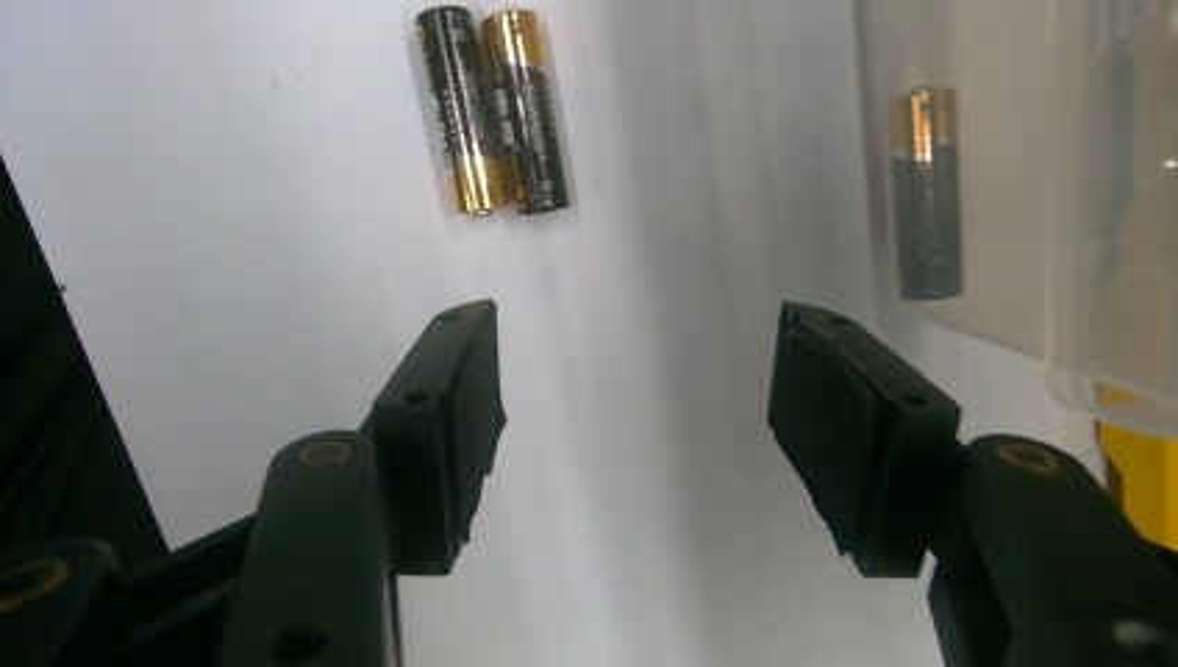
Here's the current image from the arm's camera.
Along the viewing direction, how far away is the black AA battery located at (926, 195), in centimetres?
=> approx. 14.1 centimetres
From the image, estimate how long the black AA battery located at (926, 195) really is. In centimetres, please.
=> approx. 4.8 centimetres
